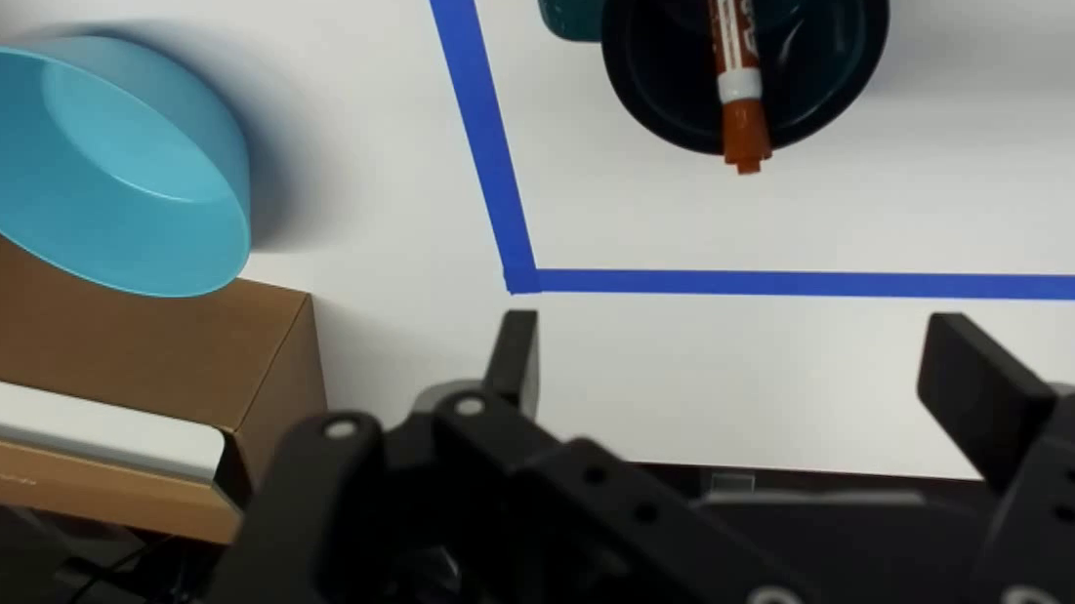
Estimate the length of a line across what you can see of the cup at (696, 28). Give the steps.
Physical size ≈ 12.4 cm
Endpoints: (549, 28), (888, 28)
Apparent size = 888 - 549 = 339 px
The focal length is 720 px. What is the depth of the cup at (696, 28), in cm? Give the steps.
Depth = focal length * physical size / apparent size = 720 * 12.4 / 339 = 26.3 cm
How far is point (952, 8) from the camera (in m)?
0.334
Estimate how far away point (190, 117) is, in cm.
37.4
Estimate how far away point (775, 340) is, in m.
0.526
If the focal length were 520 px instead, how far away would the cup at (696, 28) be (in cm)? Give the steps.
Depth = focal length * physical size / apparent size = 520 * 12.4 / 339 = 19.0 cm
